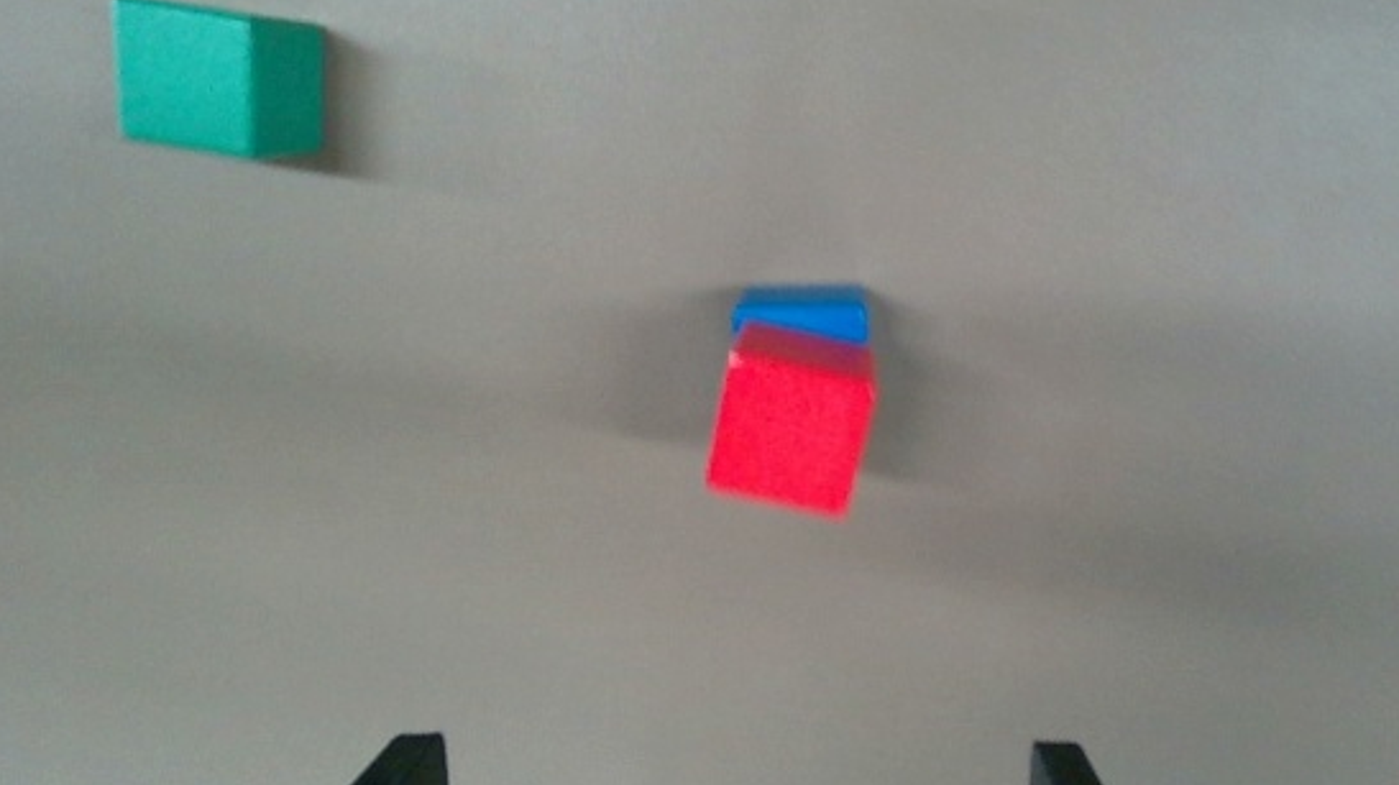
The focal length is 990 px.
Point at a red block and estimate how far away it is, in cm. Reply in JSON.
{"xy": [799, 389], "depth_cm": 32.3}
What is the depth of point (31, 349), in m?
0.424
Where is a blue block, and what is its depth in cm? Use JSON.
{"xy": [812, 310], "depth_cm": 36.7}
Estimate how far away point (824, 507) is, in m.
0.338
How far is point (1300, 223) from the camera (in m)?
0.394
